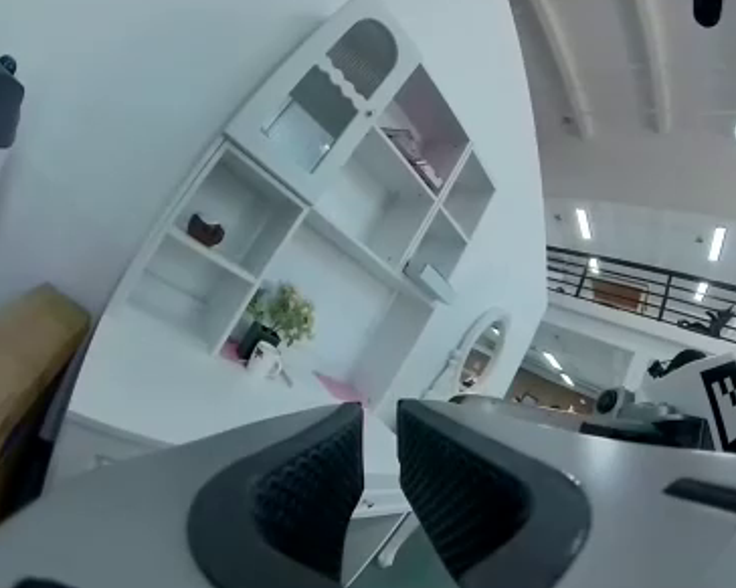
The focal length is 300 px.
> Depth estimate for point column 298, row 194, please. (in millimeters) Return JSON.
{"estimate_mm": 786}
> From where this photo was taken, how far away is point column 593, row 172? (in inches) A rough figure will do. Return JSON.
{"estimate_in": 189}
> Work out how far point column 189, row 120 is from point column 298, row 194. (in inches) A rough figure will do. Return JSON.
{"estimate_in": 17}
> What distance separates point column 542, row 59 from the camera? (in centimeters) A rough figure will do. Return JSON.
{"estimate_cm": 378}
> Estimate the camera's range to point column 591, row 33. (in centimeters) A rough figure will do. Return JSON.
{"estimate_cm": 310}
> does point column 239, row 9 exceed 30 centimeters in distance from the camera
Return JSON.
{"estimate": true}
